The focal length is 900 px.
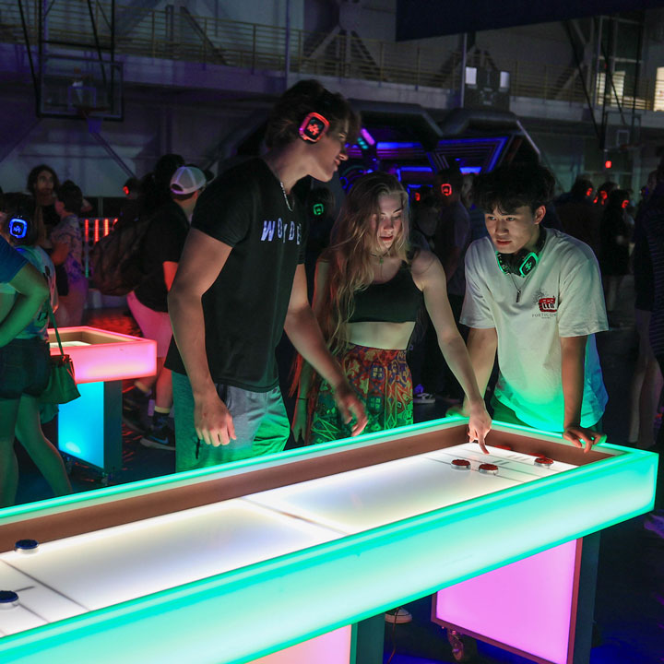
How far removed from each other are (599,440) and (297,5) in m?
14.9

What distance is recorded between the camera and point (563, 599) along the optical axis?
2.34m

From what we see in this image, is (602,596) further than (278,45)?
No

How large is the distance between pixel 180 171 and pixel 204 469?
114 inches

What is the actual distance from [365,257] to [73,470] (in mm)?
2196

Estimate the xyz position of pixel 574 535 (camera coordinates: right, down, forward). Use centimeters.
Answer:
(52, 43, 191)

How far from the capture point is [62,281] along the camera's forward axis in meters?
5.46

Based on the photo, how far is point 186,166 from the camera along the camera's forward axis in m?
4.68

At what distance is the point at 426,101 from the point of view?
15.2 meters

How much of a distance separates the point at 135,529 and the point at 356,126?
1122mm

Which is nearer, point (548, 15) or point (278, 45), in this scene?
point (548, 15)

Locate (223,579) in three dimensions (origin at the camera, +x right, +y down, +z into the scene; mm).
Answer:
(-156, 356, 1289)

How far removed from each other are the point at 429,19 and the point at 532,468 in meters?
7.49

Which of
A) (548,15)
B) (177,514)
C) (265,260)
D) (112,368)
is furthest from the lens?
(548,15)

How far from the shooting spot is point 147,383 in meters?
5.21

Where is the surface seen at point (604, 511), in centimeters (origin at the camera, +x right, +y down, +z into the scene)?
(61, 40, 199)

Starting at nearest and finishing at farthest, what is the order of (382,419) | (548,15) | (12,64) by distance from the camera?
(382,419)
(548,15)
(12,64)

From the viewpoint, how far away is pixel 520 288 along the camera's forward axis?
2.50 meters

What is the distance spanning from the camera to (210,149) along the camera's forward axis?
577 inches

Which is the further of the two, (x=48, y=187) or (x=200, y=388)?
(x=48, y=187)

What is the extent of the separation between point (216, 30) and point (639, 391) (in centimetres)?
1130

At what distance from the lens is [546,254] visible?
2438 mm

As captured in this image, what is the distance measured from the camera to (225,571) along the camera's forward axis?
1.44 meters
